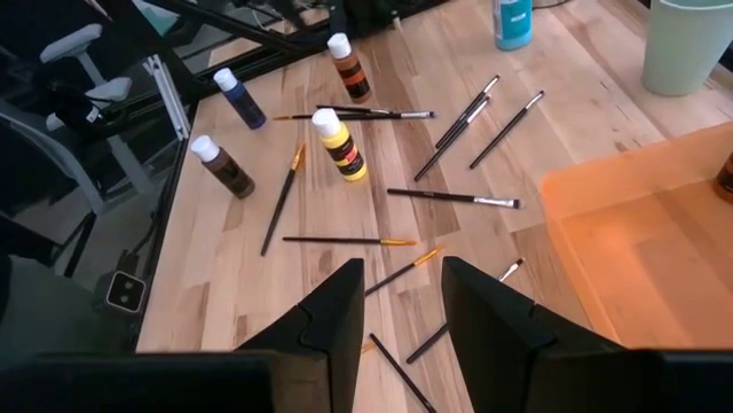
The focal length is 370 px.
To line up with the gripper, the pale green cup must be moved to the left in this image.
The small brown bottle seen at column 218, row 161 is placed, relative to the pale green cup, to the left in this shot.
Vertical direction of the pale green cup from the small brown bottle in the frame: up
